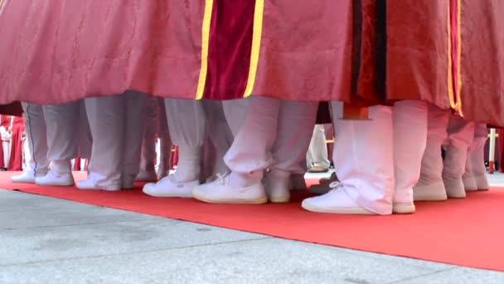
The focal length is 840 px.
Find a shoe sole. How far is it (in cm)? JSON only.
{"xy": [232, 201], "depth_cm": 311.4}
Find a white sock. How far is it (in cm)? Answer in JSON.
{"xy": [188, 164], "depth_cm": 340.3}
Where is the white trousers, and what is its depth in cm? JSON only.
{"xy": [365, 157], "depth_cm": 276.6}
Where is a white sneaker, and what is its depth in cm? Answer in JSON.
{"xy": [230, 193], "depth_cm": 311.9}
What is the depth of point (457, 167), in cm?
357.1
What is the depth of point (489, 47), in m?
3.305
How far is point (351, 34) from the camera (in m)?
2.634
